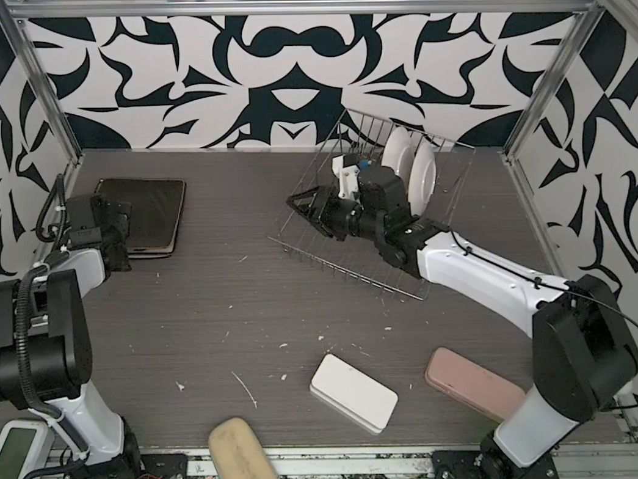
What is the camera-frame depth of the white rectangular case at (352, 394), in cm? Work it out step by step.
Opposite edges: (315, 372), (390, 416)
Actual size: about 14.2 cm
Size in the image = sqrt((390 - 315)^2 + (416 - 372)^2) = 87 px
Focal length: about 460 px
Distance = focal length * actual size / size in the image = 460 * 14.2 / 87 = 75.1 cm
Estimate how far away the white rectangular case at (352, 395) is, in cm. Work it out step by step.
Opposite edges: (340, 416), (364, 374)
Actual size: about 7.9 cm
Size in the image = sqrt((364 - 340)^2 + (416 - 374)^2) = 48 px
Distance = focal length * actual size / size in the image = 460 * 7.9 / 48 = 75.7 cm
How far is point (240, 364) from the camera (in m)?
0.878
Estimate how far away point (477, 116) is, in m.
1.215
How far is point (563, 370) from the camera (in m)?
0.465
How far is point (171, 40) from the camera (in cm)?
104.5
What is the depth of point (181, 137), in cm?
125.4
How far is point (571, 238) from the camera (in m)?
1.047
